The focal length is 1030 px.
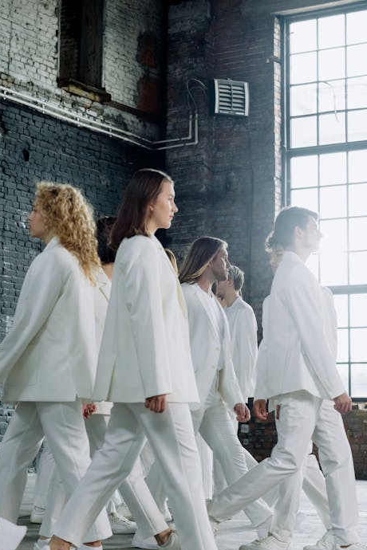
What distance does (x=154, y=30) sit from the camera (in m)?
14.0

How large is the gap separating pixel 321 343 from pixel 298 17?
9459 mm

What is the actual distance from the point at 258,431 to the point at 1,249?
13.1 feet

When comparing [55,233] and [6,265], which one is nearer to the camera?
[55,233]

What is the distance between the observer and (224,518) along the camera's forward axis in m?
5.01

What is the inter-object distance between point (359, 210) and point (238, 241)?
1.58 metres

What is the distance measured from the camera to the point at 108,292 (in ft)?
17.6

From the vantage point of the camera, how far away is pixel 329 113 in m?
13.3

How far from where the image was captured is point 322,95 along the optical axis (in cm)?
1338

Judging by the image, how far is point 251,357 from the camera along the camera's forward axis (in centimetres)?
830

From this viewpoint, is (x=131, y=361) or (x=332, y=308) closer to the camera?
(x=131, y=361)

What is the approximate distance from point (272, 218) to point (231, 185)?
74 cm

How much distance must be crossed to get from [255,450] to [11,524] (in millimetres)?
9667

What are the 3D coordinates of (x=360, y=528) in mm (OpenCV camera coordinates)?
(1070, 1537, 6406)

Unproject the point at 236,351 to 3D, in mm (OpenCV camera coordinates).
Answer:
(421, 610, 8273)

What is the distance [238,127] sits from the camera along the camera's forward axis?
13526 mm

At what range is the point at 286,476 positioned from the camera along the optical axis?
16.0 feet

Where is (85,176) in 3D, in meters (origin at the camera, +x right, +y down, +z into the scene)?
(-1.22, -1.23, 12.82)

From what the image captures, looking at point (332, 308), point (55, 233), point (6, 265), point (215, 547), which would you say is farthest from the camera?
point (6, 265)

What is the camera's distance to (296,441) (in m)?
4.88

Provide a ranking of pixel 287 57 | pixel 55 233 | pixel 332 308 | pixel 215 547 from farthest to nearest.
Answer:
pixel 287 57
pixel 332 308
pixel 55 233
pixel 215 547

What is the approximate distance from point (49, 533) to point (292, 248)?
1.81m

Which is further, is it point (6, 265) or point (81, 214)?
point (6, 265)
